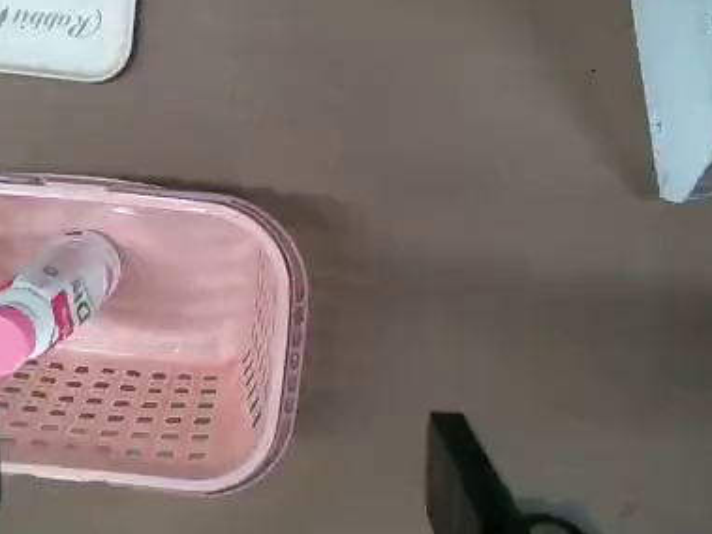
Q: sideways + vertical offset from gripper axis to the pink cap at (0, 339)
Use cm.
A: To line the gripper up with the pink cap at (0, 339) in its own frame, it should move 14.6 centimetres to the left and 7.4 centimetres down.
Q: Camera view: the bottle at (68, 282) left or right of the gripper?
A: In the photo, the bottle at (68, 282) is found to the left of the gripper.
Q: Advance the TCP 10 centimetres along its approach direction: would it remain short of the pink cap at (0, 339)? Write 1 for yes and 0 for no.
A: 1
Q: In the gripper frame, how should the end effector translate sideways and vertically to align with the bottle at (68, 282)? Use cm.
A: The in-plane displacement from the gripper axis to the bottle at (68, 282) amounts to 12.7 centimetres to the left and 6.0 centimetres down.
